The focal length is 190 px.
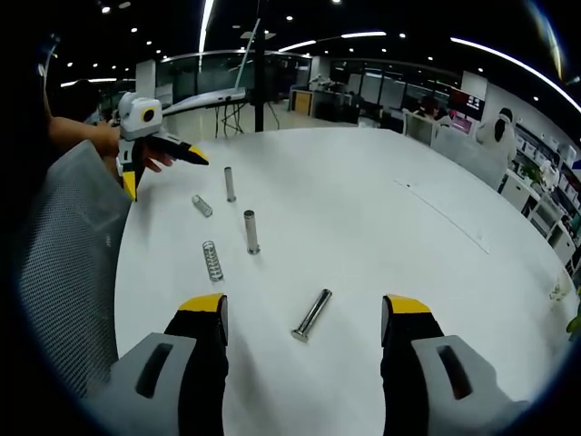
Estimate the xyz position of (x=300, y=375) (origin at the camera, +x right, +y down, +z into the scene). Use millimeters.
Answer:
(2, 135, 123)

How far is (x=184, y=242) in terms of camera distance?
0.759 feet

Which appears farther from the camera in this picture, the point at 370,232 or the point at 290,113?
the point at 290,113

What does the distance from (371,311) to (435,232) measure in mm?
213

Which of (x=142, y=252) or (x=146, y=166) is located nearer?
(x=142, y=252)

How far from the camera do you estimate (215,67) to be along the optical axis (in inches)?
145.90

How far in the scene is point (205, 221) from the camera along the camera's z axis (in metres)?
0.27

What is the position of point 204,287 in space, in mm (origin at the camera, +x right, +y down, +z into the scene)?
(-102, 78, 184)

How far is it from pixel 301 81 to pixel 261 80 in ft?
17.87

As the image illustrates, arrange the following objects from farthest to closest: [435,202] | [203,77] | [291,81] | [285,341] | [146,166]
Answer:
[291,81], [203,77], [435,202], [146,166], [285,341]

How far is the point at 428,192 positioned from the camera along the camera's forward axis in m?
0.40

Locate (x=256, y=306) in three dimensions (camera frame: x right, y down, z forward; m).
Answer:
(-0.041, 0.090, 0.175)

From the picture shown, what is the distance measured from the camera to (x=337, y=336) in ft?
0.51

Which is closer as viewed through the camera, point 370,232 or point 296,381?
point 296,381

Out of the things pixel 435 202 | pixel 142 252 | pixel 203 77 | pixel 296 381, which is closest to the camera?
pixel 296 381

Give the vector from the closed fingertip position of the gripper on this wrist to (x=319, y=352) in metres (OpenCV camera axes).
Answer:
(0.015, 0.060, 0.015)

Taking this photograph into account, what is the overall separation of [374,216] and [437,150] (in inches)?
37.79

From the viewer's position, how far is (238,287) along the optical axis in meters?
0.19

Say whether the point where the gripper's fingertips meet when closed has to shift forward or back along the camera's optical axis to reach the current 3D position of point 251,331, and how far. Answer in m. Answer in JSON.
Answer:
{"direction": "forward", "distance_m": 0.028}

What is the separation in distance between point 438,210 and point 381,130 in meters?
0.78

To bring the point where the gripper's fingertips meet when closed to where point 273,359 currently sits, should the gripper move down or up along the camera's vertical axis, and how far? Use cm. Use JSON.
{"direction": "down", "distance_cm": 6.3}

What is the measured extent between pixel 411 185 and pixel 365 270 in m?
0.32

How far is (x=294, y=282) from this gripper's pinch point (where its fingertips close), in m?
0.08

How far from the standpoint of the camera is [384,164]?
505 mm

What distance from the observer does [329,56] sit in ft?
14.13

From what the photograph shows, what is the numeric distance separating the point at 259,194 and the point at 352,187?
186 mm

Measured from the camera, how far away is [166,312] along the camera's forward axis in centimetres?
15.1
